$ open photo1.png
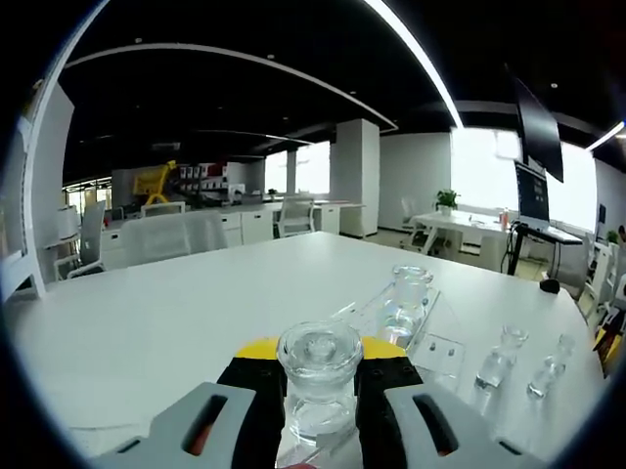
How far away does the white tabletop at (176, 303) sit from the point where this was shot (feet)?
1.1ft

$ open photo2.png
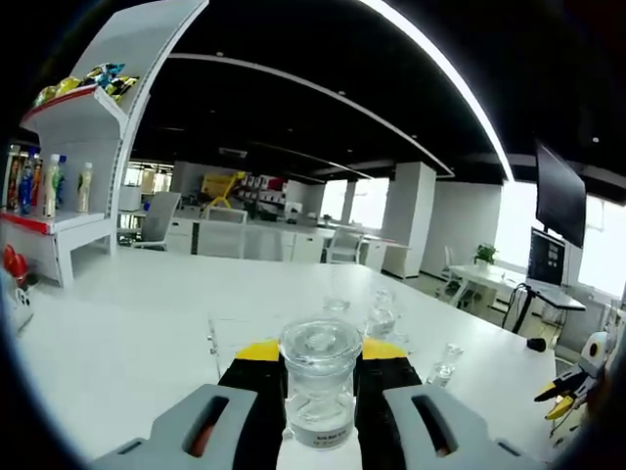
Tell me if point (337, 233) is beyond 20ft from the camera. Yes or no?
no

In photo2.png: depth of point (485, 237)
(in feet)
11.5ft

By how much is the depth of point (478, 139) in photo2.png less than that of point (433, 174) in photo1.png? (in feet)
5.4ft

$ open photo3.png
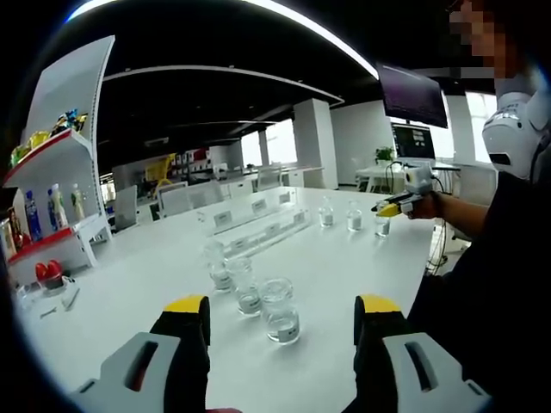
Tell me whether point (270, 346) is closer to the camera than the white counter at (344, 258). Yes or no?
yes

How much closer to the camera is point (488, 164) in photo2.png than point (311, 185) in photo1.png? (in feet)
7.4ft

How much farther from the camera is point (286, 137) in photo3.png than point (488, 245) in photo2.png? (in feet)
10.3ft

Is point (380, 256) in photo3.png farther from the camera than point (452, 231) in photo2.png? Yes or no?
no

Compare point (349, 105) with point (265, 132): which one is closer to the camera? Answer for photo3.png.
point (349, 105)

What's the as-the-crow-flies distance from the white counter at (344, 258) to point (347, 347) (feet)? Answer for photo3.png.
0.7ft

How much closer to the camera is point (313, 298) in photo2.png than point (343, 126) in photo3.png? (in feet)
13.7ft

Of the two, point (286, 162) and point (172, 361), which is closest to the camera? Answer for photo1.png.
point (172, 361)

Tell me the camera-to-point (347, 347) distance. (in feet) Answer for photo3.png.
0.6ft

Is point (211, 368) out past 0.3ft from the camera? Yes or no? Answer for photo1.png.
yes

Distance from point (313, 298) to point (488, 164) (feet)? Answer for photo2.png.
14.8ft

